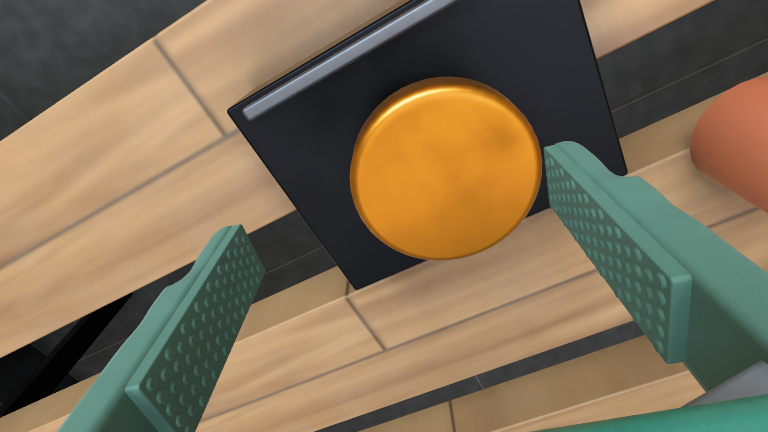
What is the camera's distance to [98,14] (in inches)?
34.73

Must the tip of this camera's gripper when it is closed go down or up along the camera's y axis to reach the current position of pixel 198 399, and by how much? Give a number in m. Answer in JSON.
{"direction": "down", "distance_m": 0.046}

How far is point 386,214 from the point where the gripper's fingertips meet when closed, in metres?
0.034

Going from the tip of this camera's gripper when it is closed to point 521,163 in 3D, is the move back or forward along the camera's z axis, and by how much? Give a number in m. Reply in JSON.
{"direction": "forward", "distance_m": 0.022}

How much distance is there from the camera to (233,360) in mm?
358

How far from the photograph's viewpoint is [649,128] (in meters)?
0.303

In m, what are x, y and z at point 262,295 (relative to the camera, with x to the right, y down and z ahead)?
(-0.360, 0.236, 1.244)

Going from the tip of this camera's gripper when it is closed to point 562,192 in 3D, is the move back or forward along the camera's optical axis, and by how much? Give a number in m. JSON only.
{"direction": "back", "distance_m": 0.021}

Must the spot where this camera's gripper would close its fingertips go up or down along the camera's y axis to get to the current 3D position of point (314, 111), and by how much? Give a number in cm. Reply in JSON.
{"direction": "up", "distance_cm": 5.2}

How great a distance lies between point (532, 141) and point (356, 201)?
2.94 inches

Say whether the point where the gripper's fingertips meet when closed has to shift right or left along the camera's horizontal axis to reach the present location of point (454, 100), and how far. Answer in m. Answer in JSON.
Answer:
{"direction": "right", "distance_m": 0.023}

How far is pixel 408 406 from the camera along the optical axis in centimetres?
148.3

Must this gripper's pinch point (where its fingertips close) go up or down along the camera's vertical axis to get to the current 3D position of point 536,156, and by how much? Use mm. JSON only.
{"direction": "up", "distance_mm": 23}

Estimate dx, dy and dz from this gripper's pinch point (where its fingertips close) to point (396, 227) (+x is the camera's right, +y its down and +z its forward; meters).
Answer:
(0.002, 0.005, 0.037)

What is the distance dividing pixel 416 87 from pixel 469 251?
76mm

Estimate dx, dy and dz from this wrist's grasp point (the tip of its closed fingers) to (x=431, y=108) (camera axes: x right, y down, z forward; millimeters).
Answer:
(15, -40, 12)

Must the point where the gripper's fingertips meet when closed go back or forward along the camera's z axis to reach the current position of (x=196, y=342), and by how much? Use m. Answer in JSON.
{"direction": "back", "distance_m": 0.038}

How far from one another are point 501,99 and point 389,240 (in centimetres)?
7.4

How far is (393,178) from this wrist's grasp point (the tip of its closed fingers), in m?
0.030

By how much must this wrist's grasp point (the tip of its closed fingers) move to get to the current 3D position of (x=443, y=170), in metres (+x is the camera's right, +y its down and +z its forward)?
(0.021, -0.018, 0.024)
